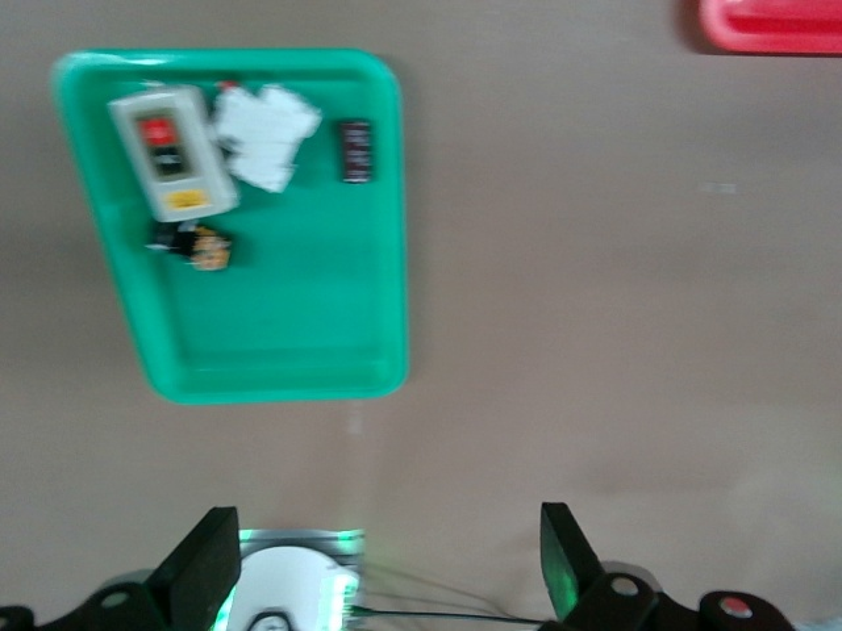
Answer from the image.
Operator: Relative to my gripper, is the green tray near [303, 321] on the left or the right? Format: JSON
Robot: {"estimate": "left"}
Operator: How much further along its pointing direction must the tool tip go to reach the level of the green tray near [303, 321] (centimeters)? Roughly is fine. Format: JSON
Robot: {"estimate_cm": 37}
